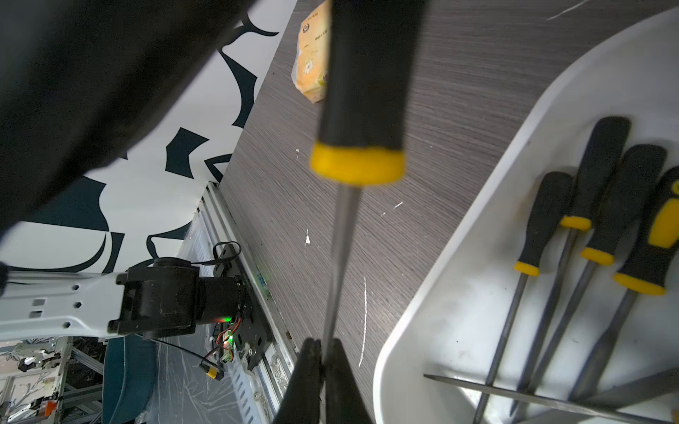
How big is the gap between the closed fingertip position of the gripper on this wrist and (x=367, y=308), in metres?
0.15

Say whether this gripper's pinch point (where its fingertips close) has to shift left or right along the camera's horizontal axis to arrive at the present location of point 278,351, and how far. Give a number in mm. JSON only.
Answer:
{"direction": "left", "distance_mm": 65}

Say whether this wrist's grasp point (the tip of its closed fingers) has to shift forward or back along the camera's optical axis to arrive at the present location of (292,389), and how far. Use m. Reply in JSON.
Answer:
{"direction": "back", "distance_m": 0.029}

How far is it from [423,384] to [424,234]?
10.6 centimetres

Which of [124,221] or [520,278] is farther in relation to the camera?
[124,221]

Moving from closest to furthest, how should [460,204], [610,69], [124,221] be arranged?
[610,69]
[460,204]
[124,221]

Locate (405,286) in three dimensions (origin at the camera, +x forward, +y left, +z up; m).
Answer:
(0.213, -0.069, -0.061)

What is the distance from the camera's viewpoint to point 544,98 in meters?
0.11

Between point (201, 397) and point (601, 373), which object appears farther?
point (201, 397)

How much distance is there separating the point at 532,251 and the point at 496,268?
0.03 metres

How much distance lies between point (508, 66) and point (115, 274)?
428 mm

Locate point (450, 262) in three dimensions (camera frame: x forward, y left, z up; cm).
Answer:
(13.2, -6.8, -2.6)

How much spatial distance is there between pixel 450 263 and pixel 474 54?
0.18 m

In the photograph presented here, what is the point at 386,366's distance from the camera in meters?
0.14

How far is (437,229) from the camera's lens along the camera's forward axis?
203 mm

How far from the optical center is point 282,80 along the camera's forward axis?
0.43m

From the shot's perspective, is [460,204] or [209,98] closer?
[460,204]

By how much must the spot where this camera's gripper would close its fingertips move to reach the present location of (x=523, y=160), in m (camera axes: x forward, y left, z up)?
(0.028, -0.101, 0.076)

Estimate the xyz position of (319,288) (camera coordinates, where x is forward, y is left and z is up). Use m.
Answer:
(0.284, 0.010, -0.084)

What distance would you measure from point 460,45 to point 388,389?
269 mm

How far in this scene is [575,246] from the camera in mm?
137

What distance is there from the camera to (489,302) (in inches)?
6.35

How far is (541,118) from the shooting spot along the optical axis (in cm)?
11.2

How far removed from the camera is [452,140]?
20.8 cm

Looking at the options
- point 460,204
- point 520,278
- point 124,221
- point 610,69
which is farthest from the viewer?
point 124,221

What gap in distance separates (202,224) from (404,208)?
49.2 cm

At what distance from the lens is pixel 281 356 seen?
30.5cm
